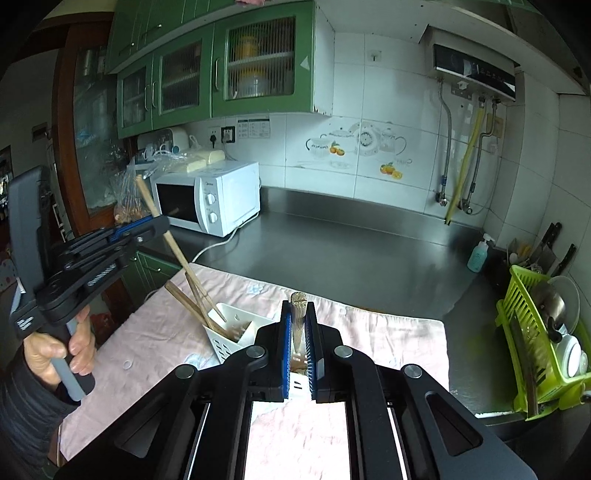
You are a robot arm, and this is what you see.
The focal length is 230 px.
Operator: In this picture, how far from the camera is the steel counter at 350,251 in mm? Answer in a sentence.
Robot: From where the picture was taken, the steel counter at 350,251 is about 821 mm away.
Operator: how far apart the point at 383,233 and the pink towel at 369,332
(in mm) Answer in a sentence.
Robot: The straight-line distance between the point at 383,233 and the pink towel at 369,332 is 584 mm.
